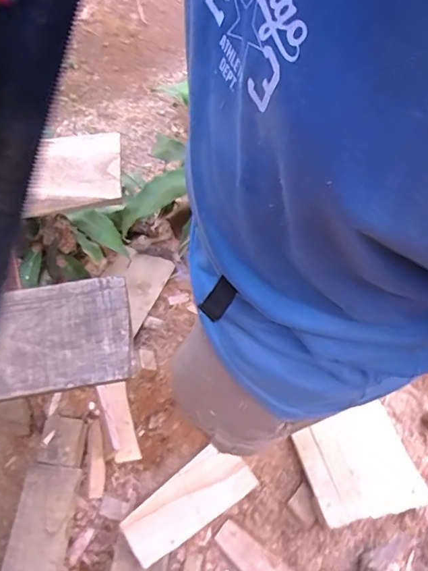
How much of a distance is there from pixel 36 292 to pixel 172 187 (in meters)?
0.489

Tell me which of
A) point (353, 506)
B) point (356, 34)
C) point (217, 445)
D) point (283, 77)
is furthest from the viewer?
point (353, 506)

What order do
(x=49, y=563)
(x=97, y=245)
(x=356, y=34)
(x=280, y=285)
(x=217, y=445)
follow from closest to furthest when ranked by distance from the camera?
(x=356, y=34) < (x=280, y=285) < (x=217, y=445) < (x=49, y=563) < (x=97, y=245)

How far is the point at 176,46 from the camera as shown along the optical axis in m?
2.589

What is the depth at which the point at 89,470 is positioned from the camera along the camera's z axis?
1208mm

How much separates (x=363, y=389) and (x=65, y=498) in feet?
2.833

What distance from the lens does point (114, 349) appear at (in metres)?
0.709

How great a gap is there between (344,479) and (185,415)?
0.404m

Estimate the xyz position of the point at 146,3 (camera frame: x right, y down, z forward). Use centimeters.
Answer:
(-37.7, -157.9, 246.3)

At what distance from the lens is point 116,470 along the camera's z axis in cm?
122.9

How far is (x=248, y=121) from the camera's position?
28.2cm

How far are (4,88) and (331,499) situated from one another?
114.1 centimetres

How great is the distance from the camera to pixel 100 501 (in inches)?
47.11

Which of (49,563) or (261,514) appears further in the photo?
(261,514)

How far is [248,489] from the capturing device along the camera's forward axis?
1.231 metres

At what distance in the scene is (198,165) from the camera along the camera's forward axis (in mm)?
378

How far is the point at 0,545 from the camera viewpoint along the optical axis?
1.151m

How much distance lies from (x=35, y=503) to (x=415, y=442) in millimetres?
966

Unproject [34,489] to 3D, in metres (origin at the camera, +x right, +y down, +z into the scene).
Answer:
(-0.411, 0.454, 1.133)

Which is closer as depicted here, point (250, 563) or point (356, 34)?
point (356, 34)

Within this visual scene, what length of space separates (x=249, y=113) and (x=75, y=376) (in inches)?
20.65

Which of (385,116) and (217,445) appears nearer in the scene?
(385,116)

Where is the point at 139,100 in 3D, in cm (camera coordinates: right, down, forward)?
(-40.6, -100.1, 245.0)
